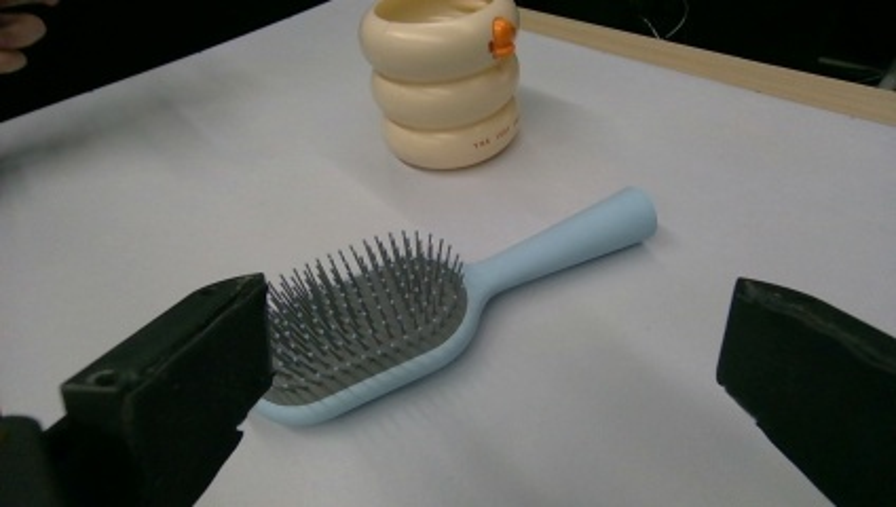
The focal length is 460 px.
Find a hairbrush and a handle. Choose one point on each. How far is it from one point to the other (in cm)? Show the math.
Hairbrush: pixel (375, 313), depth ≈ 21.3 cm
Handle: pixel (613, 224), depth ≈ 23.9 cm
Gap across the image ≈ 12.8 cm
Depth gap = 23.9 − 21.3 = 2.6 cm
Straight-line distance = √(gap across the image² + depth gap²) = √(12.8² + 2.6²) = 13.1 cm
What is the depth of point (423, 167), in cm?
32.4
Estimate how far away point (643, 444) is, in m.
0.18
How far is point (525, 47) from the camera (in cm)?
45.2
